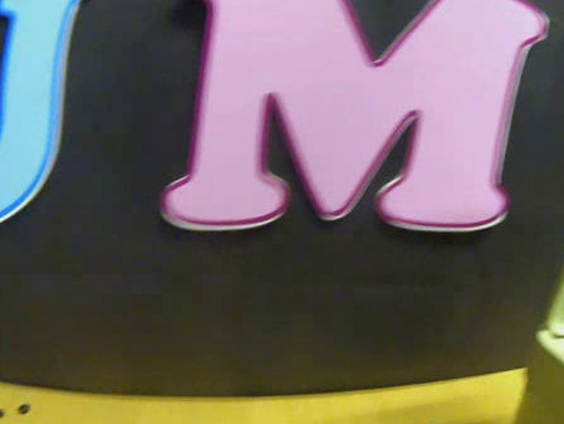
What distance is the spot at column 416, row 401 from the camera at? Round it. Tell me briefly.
It's 0.51m away.
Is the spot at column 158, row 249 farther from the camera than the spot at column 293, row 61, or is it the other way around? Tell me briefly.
Probably the spot at column 158, row 249.
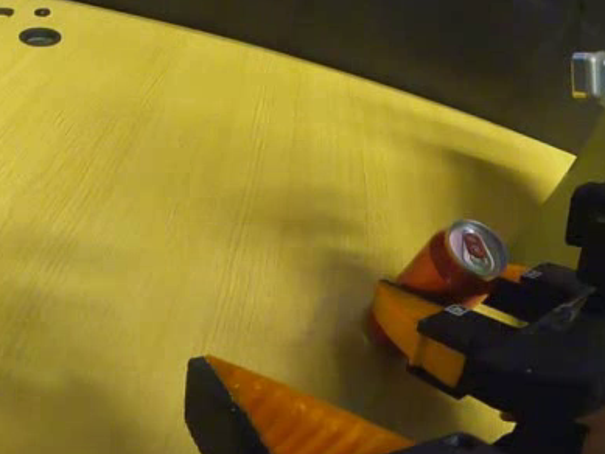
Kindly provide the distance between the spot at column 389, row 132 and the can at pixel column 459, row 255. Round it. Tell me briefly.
Approximately 0.34m.
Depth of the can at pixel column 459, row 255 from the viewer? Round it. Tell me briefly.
The depth is 0.33m.
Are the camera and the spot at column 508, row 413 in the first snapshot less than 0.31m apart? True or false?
False.
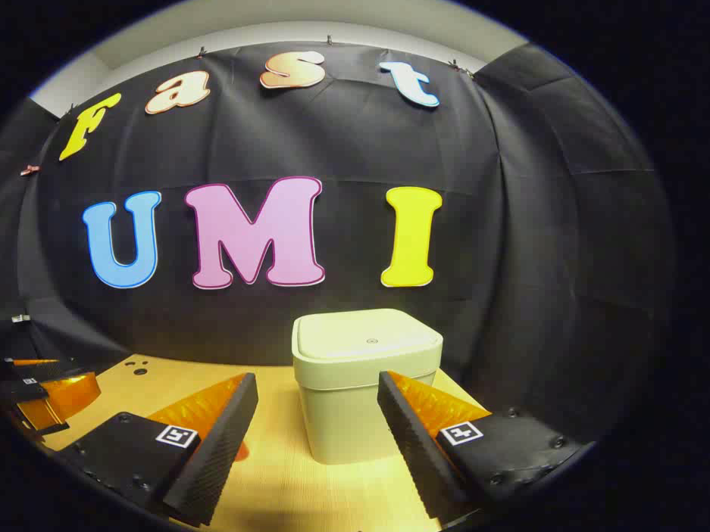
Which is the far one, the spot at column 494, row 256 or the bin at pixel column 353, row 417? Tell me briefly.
That's the spot at column 494, row 256.
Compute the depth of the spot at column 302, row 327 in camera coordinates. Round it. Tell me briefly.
Roughly 0.36m from the viewpoint.
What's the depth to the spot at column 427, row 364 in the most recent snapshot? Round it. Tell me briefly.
Looks like 0.27m.
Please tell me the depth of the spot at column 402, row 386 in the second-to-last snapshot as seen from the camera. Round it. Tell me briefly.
Close to 0.37m.
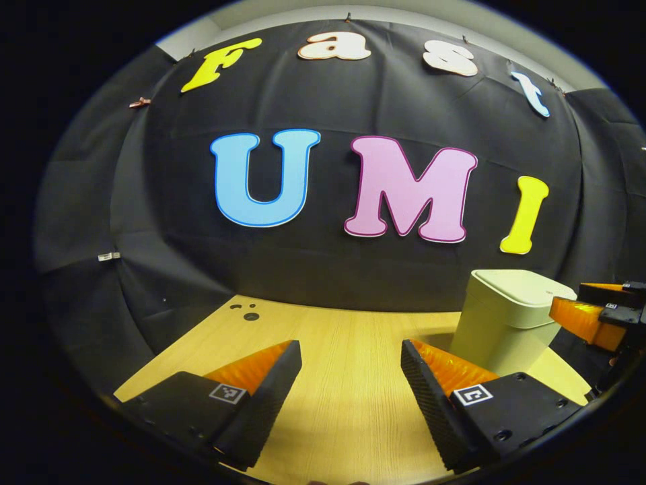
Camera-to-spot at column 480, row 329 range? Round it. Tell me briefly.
It's 0.30m away.
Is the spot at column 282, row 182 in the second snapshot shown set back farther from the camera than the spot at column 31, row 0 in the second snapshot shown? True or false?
False.
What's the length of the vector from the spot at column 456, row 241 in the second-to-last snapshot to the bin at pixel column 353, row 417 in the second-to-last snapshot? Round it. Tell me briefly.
Just about 0.59m.
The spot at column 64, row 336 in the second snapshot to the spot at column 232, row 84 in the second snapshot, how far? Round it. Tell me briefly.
They're about 0.40m apart.
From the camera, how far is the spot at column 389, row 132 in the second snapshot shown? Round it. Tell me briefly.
Maybe 0.63m.
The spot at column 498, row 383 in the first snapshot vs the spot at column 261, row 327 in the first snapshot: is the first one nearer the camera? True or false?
False.
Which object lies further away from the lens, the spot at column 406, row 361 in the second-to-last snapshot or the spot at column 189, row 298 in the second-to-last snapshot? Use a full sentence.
That's the spot at column 189, row 298 in the second-to-last snapshot.
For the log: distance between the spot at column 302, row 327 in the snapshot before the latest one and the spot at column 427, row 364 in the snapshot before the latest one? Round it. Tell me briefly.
Best guess: 0.20m.
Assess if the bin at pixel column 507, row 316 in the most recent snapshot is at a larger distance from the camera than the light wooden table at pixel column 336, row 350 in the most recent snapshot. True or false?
False.
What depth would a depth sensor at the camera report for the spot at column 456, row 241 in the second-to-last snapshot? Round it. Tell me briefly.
The depth is 0.67m.
